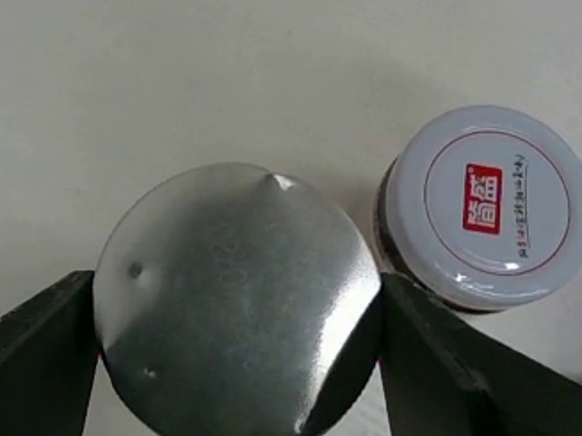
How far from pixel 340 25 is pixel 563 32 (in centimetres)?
10.9

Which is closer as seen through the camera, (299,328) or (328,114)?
(299,328)

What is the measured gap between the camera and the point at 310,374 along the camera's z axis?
128mm

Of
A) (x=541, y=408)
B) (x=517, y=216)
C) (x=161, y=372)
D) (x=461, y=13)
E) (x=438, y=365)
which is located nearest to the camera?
(x=541, y=408)

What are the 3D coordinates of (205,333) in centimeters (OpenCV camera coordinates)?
(-1.6, 2.1, 12.9)

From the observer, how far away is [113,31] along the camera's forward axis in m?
0.31

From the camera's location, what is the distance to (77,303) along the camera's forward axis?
12.9 centimetres

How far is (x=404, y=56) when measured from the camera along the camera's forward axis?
1.059 ft

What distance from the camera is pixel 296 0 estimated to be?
323mm

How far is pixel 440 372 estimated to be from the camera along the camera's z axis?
0.10 meters

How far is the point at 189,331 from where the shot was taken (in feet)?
0.42

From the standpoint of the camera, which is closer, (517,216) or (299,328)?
(299,328)

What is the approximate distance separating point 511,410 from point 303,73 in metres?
0.25

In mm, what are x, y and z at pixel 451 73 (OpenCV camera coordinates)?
(74, -67, 323)

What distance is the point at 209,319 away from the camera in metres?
0.13

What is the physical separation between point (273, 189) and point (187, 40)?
0.19 meters

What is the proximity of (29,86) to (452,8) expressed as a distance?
19.9 centimetres

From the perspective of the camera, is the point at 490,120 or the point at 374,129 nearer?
the point at 490,120

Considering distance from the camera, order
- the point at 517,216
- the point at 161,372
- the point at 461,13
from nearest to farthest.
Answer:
the point at 161,372, the point at 517,216, the point at 461,13

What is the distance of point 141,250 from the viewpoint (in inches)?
5.25

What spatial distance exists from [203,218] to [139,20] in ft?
0.67

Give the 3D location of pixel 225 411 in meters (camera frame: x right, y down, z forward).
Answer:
(-0.012, 0.035, 0.125)

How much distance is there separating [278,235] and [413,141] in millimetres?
86
